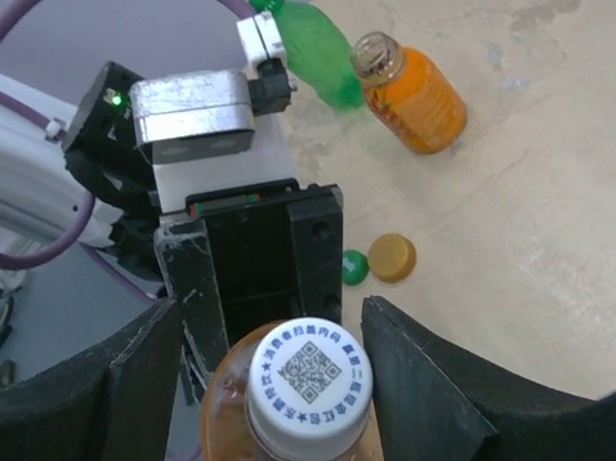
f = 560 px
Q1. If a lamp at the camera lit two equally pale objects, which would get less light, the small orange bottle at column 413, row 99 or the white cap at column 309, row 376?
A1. the small orange bottle

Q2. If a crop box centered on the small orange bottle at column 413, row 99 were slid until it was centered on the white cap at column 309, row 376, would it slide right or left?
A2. left

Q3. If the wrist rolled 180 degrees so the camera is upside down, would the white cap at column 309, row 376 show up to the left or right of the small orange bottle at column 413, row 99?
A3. right

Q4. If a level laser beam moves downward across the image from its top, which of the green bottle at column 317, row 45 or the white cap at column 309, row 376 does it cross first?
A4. the green bottle

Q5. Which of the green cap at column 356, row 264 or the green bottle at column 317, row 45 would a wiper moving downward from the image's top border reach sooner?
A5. the green bottle

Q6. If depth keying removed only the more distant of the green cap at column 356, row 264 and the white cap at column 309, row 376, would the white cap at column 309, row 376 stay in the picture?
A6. yes

